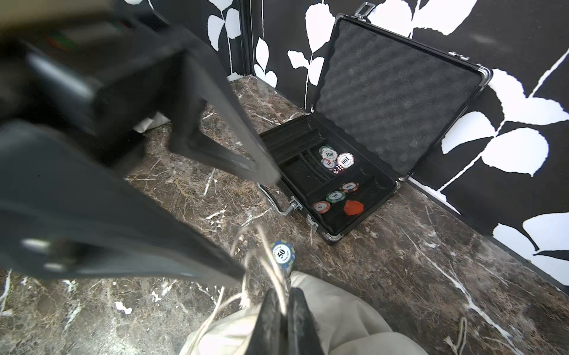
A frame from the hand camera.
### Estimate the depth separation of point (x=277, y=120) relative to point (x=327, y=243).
9 inches

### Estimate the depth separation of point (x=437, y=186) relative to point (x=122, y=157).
14 inches

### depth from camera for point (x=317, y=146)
20 inches

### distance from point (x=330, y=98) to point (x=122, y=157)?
19 inches

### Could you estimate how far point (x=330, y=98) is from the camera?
20 inches

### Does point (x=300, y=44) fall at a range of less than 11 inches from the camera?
no

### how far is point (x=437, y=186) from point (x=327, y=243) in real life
12 inches

